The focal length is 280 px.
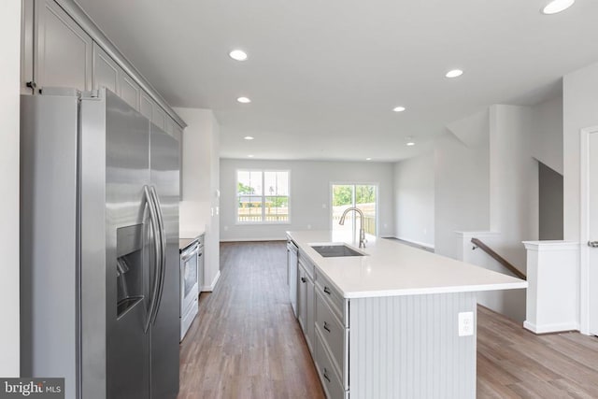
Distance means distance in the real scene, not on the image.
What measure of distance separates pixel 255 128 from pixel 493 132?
370 cm

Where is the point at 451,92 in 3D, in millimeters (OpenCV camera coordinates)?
(1827, -1285, 3346)

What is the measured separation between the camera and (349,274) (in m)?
1.63

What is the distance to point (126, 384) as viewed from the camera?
1.12m

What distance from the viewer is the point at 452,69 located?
109 inches

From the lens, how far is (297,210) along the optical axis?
9.24 m

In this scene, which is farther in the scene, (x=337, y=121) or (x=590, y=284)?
(x=337, y=121)

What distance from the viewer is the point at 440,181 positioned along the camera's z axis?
227 inches

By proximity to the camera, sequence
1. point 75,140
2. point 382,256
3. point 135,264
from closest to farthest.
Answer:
point 75,140
point 135,264
point 382,256

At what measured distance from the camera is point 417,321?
1.49 m

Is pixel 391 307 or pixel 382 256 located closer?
pixel 391 307

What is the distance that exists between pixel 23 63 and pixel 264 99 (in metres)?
2.60

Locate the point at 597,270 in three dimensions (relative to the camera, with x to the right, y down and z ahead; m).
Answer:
(2.86, 0.68, 2.68)

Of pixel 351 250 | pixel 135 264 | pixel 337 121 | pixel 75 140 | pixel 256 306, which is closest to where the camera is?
pixel 75 140

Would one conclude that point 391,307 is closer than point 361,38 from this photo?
Yes

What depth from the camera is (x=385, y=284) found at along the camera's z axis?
143 cm

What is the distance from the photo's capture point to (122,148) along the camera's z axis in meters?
1.10

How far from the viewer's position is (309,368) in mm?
2182

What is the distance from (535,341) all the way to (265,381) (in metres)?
2.51

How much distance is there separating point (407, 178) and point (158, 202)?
8.65 meters

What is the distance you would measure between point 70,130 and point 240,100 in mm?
2858

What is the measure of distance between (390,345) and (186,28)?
251 centimetres

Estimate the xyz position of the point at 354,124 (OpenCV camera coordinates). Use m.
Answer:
(0.96, -1.29, 4.82)
